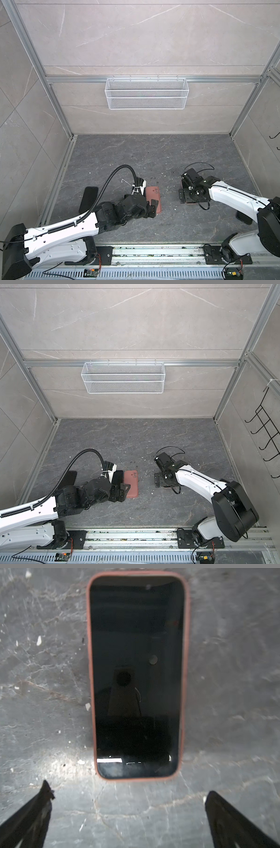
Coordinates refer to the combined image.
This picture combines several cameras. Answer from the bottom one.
Operator: The distance from the gripper fingertips to the cased phone at pixel (136, 674) is what? Use a full sentence.
Robot: The gap from the gripper tips to the cased phone at pixel (136, 674) is around 0.085 metres.
